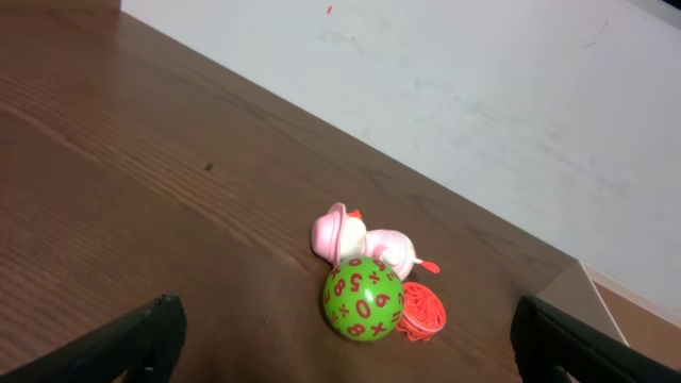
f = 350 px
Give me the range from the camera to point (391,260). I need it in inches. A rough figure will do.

13 in.

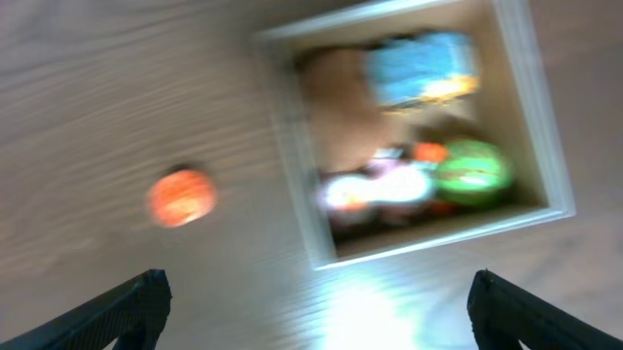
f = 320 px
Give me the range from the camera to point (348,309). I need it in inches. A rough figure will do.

13 in.

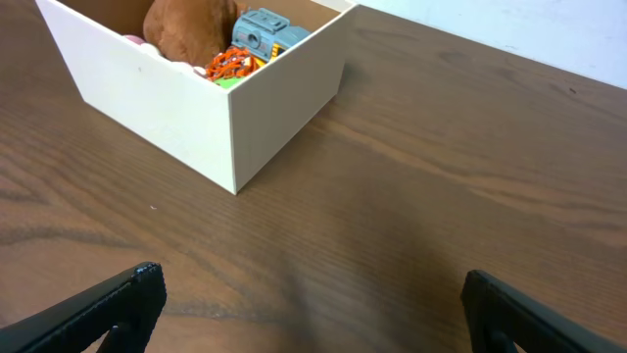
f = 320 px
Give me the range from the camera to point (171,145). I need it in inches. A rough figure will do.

10 in.

